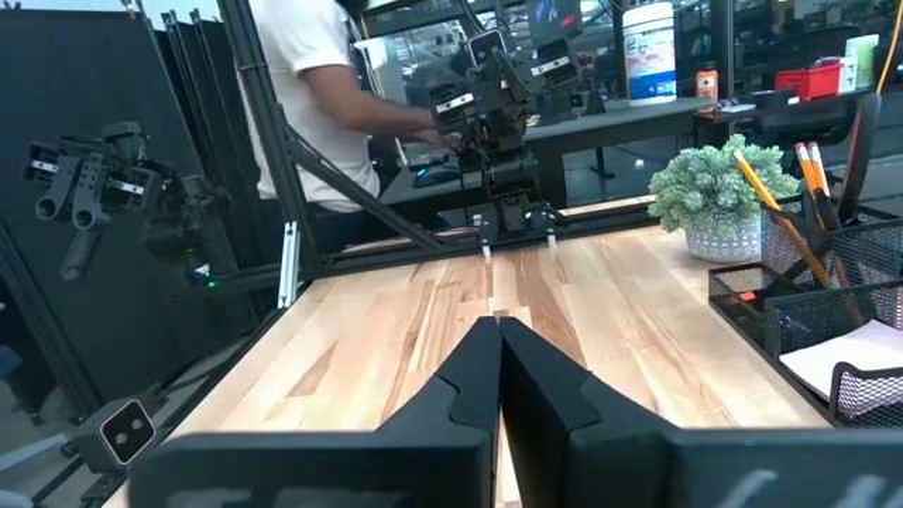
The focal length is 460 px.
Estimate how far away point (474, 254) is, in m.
0.749
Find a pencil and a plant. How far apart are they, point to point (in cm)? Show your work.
Pencil: pixel (751, 175), depth: about 46.3 cm
Plant: pixel (707, 198), depth: about 50.3 cm
Difference in the image plane: about 3.0 cm
Depth difference = 50.3 - 46.3 = 4.0 cm
Straight-line distance = sqrt(difference in the image plane^2 + depth difference^2) = sqrt(3.0^2 + 4.0^2) = 5.0 cm
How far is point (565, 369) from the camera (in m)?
0.076
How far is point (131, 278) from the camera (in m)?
2.039
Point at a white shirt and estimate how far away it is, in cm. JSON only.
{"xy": [302, 30], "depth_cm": 97.0}
